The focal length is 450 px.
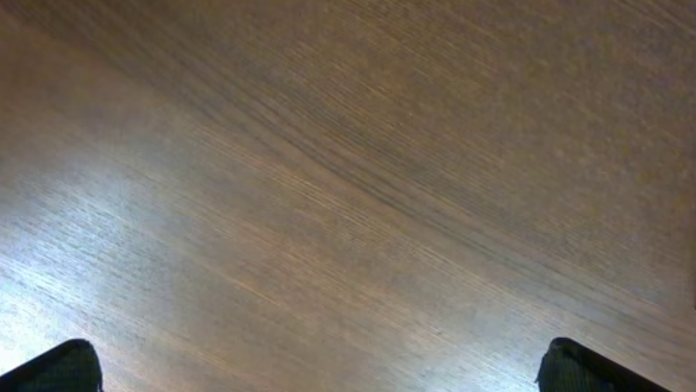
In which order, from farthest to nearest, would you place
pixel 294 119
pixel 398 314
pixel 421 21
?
1. pixel 398 314
2. pixel 294 119
3. pixel 421 21

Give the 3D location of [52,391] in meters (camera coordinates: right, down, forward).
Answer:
(-0.052, 0.034, 0.076)

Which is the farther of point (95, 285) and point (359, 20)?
point (95, 285)

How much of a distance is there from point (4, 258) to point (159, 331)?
0.453 ft

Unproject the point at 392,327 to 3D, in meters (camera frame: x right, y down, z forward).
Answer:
(0.032, 0.095, 0.329)

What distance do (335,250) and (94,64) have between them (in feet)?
0.67

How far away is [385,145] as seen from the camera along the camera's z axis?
29.0cm

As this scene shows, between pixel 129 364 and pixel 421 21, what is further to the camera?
pixel 129 364

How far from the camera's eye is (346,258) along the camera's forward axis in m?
0.32

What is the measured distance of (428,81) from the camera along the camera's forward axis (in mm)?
277

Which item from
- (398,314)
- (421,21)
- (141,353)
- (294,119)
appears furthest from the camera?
(141,353)

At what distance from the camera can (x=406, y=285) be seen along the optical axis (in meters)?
0.32

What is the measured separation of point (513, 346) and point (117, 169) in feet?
1.01

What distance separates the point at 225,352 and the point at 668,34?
1.176 ft

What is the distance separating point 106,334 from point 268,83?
246 millimetres

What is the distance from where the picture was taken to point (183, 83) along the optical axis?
291 mm

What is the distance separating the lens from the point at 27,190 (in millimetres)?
325

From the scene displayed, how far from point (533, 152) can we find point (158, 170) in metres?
0.25

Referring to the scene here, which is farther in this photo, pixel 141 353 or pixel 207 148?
pixel 141 353

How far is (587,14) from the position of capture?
0.847 feet

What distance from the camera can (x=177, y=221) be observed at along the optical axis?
12.62 inches

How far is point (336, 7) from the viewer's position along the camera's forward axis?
0.27m

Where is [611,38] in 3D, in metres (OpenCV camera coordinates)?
(0.148, -0.089, 0.261)
